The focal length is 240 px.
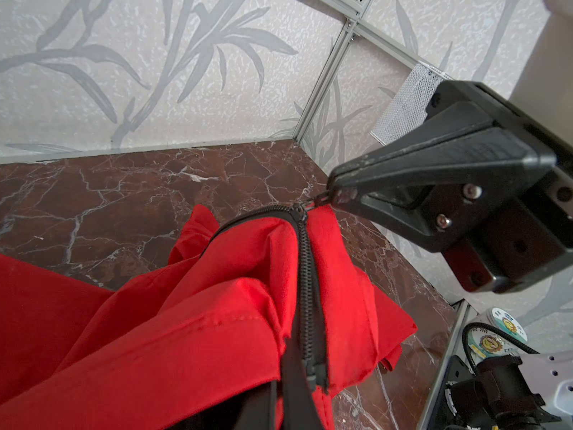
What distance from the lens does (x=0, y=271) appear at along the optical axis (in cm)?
28.4

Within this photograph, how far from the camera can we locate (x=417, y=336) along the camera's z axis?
0.537 meters

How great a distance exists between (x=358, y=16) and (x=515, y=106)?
2.412 ft

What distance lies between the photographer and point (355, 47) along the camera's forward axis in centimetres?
73.6

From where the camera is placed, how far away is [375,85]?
0.729m

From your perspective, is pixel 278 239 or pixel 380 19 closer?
pixel 278 239

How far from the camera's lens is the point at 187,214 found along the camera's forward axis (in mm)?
477

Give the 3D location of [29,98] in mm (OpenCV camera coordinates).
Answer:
(-421, -179, 384)

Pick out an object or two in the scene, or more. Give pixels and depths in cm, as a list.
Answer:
- slider [299,209]: 12.8 cm

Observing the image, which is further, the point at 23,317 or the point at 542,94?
the point at 23,317

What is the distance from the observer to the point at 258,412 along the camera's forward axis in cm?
6.1

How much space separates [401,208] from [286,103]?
29.42 inches

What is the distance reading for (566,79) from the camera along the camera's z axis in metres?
0.105

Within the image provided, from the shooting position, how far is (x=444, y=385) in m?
0.472

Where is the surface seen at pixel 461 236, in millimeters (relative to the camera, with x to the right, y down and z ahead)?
(95, 11, 134)

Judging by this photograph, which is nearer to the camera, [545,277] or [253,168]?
[545,277]

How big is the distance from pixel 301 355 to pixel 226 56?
2.063ft

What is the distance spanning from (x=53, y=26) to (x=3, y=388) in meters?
0.445
